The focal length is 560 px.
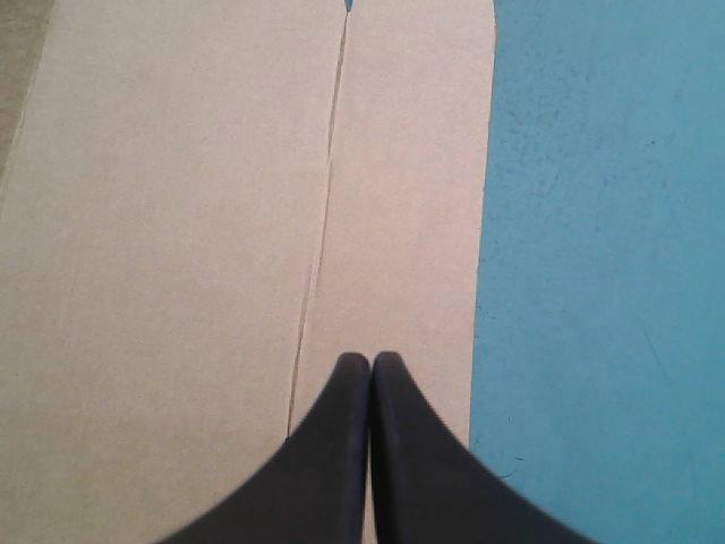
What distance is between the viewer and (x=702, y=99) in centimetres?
38.0

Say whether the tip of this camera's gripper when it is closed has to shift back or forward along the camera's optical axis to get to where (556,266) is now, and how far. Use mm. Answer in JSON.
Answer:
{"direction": "forward", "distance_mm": 227}

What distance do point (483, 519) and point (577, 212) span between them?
0.32 metres

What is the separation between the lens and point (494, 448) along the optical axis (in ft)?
1.06

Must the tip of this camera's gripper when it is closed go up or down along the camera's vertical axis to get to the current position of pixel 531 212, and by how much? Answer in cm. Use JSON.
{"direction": "up", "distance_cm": 5.3}

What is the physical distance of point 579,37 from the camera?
1.266ft

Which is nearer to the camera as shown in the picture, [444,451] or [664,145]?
[444,451]

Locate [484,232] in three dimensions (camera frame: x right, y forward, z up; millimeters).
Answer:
(77, 351, 8)

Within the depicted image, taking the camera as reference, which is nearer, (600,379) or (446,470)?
(446,470)

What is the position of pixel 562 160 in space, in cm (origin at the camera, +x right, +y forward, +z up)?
(13.1, 36.5, 5.5)

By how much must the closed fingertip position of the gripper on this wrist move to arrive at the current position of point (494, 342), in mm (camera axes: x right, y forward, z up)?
(79, 214, -26)

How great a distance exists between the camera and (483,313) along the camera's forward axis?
13.39 inches

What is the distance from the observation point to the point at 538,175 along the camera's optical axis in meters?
0.36

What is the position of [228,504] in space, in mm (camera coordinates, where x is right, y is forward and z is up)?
(-16, 67, -31)

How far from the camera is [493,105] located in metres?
0.37

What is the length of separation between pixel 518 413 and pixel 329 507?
287 millimetres

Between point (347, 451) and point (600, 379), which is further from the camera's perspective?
point (600, 379)

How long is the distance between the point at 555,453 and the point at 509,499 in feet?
0.94

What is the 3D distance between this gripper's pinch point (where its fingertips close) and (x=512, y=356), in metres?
0.23

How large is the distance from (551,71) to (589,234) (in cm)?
11.3

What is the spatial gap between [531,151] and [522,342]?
0.12m

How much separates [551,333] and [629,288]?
2.29 inches

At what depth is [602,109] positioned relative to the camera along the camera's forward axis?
0.38 meters

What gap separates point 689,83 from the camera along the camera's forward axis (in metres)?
0.38

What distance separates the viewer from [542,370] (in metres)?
0.34
